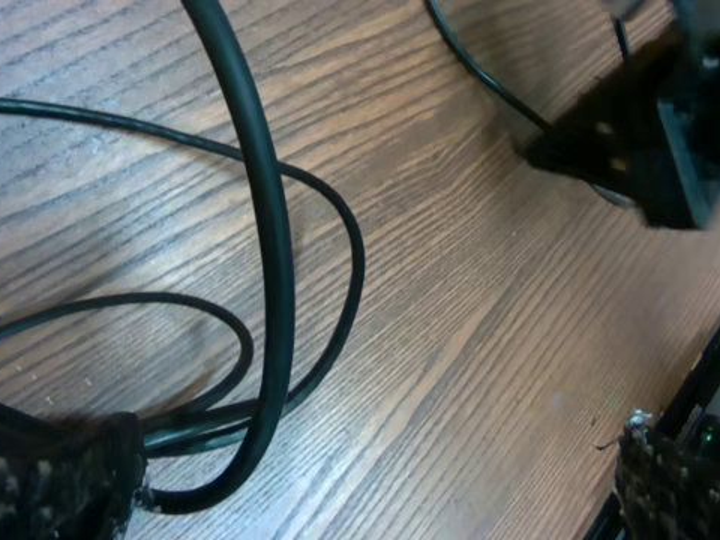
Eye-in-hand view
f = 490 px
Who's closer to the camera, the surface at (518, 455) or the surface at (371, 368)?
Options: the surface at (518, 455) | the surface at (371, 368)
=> the surface at (371, 368)
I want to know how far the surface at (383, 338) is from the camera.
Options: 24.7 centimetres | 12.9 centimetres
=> 24.7 centimetres
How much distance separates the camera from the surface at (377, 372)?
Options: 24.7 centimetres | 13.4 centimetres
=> 24.7 centimetres
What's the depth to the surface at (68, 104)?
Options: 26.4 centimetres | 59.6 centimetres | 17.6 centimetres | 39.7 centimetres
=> 17.6 centimetres
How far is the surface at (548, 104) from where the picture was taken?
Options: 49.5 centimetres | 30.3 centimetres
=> 30.3 centimetres
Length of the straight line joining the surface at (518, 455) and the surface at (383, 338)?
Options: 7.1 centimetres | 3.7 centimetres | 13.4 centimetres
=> 13.4 centimetres
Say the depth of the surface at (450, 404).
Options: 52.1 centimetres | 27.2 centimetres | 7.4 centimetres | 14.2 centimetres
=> 27.2 centimetres
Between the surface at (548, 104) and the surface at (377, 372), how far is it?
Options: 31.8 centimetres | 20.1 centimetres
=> 20.1 centimetres
